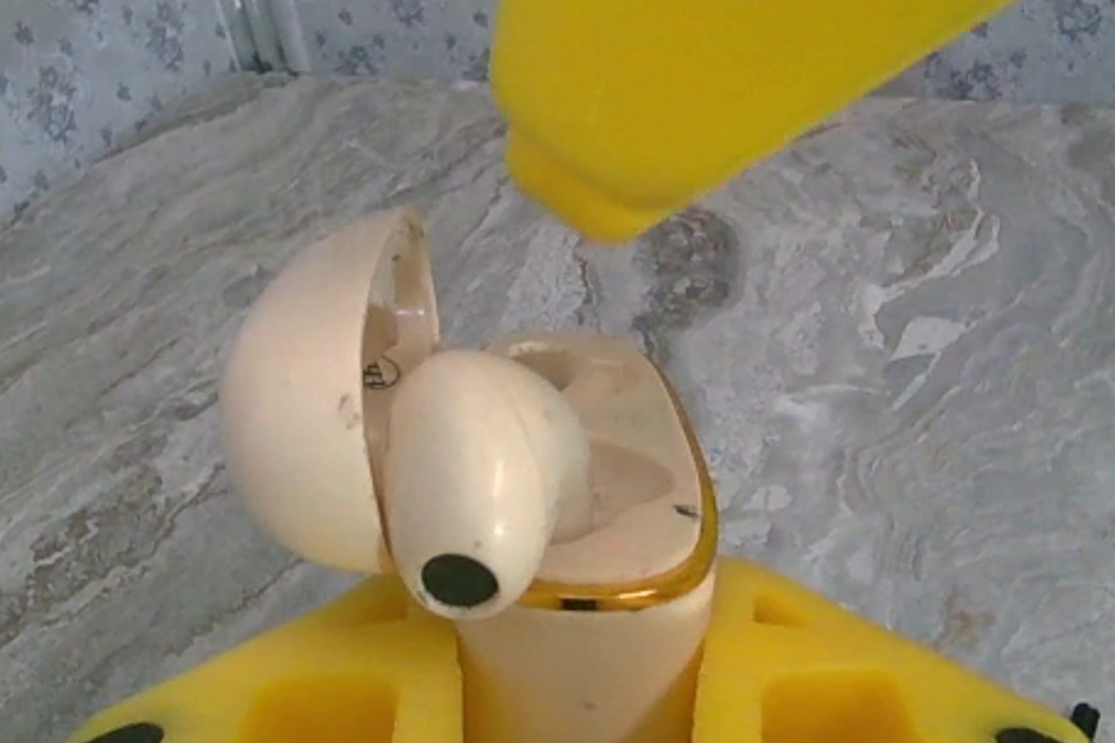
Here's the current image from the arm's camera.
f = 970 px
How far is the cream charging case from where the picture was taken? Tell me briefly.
Looking through the camera, the cream charging case is about 0.071 m away.
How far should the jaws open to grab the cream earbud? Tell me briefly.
The real width of the cream earbud is roughly 0.014 m.
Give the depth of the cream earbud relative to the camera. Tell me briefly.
Looking through the camera, the cream earbud is about 0.061 m away.
